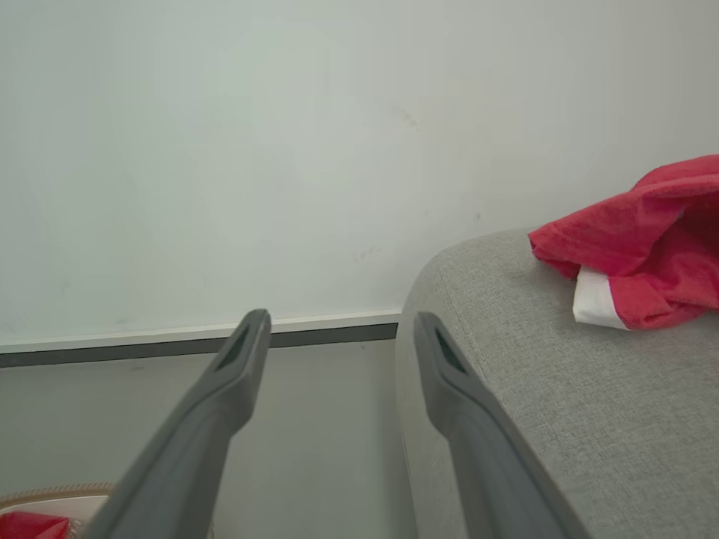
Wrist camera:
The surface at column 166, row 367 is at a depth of 73.1 centimeters.
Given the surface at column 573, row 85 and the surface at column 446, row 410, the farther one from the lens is the surface at column 573, row 85.
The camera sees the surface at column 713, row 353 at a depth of 20.2 centimeters.
